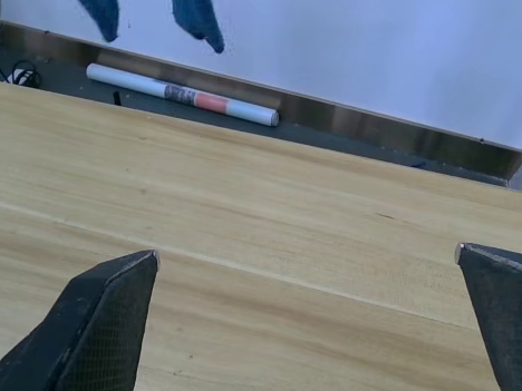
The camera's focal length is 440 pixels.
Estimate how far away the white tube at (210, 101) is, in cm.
129.1
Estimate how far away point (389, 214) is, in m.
0.263
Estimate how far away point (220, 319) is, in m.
0.221
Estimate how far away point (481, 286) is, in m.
0.094
